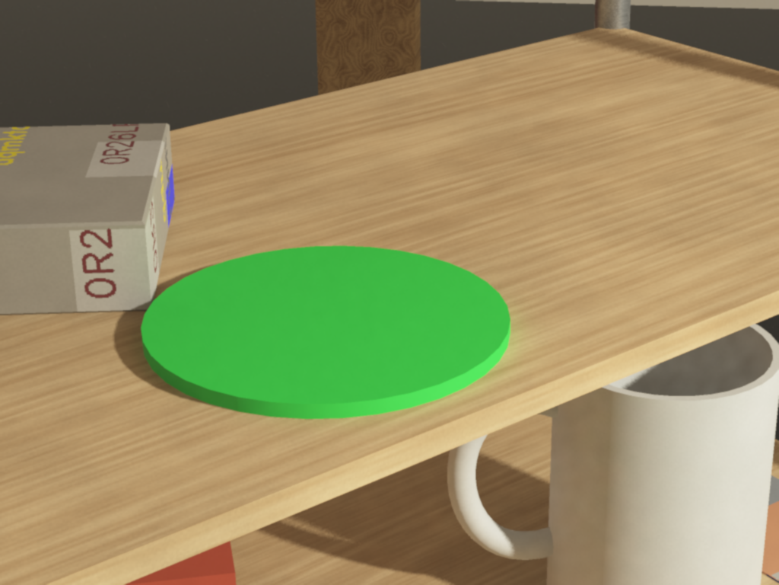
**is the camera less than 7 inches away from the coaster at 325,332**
No.

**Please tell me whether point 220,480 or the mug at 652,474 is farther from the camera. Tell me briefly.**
The mug at 652,474, I'd say.

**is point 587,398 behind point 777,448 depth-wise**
No.

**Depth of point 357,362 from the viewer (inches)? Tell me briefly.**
About 15.8 inches.

